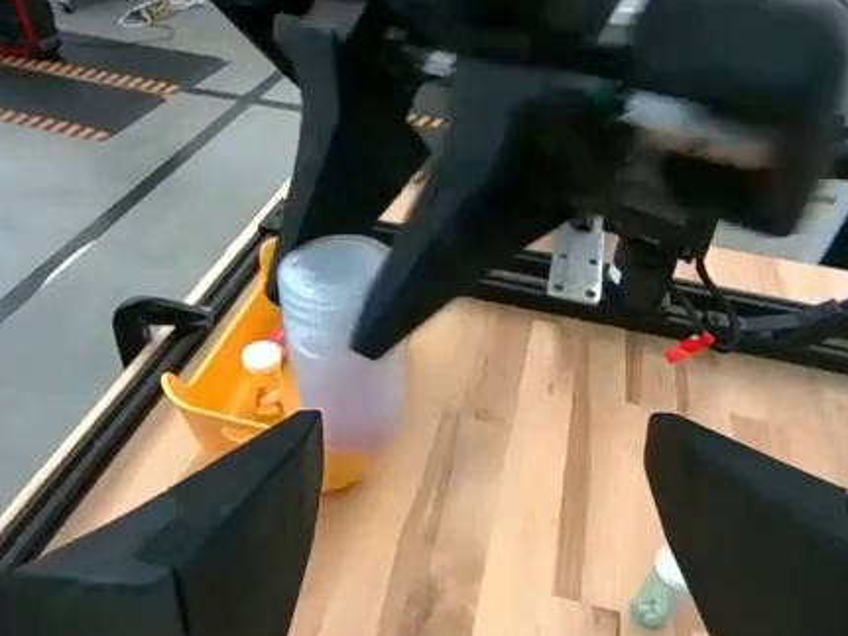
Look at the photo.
the yellow bin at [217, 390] depth along approach from the gripper tips (centimeters)	32.9
required lateral move for the yellow bin	left
